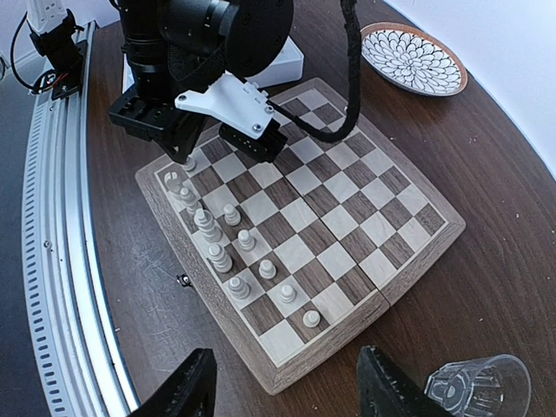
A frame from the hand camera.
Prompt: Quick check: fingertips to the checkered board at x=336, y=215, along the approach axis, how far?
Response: approx. 213 mm

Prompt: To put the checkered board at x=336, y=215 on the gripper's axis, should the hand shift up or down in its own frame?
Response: down

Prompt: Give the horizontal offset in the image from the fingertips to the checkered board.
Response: 54 mm to the right

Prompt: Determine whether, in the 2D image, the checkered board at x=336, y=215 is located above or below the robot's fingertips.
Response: above

